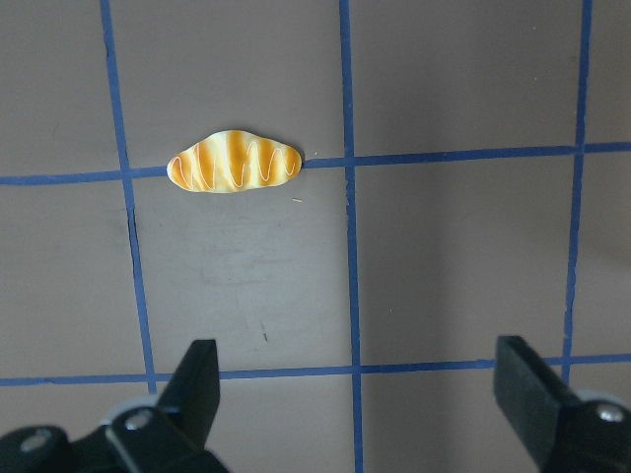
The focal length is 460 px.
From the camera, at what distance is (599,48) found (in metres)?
0.460

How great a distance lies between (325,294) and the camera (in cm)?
51.8

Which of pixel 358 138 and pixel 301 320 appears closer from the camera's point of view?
pixel 358 138

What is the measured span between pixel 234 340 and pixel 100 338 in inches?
6.16

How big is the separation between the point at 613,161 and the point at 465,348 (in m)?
0.255

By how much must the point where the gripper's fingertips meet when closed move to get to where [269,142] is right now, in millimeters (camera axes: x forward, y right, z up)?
(309, -66, 133)

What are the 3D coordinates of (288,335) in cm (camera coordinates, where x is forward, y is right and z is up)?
(52.9, -4.0, -11.5)

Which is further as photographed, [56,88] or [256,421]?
[256,421]

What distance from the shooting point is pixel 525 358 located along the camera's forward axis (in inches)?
4.97

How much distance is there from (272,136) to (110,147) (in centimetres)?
17.3

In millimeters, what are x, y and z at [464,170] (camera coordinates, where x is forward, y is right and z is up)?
(487, 149, 68)

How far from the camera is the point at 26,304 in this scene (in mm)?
528

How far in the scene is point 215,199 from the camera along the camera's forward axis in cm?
49.9

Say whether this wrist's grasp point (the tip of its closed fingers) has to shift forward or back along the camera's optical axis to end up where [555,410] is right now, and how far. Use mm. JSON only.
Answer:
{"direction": "back", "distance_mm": 51}

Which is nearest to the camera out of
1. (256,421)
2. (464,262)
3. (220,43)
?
(220,43)

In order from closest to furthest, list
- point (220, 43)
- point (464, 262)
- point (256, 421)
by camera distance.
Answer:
point (220, 43), point (464, 262), point (256, 421)

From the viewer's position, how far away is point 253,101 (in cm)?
47.8

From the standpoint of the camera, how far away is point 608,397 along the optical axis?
0.535 meters

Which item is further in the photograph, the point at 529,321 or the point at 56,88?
the point at 529,321

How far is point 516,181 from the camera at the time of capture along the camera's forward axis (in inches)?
19.23

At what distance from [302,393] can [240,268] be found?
0.547 ft

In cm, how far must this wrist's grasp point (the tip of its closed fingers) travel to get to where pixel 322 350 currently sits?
38.4

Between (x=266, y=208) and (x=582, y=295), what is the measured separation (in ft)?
1.188

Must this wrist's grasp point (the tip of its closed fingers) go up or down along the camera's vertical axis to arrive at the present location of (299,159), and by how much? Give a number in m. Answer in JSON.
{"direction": "up", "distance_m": 0.117}

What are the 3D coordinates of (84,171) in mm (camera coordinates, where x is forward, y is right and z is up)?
(497, -258, 68)

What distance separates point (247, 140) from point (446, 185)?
0.698ft

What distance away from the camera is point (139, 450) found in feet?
0.290
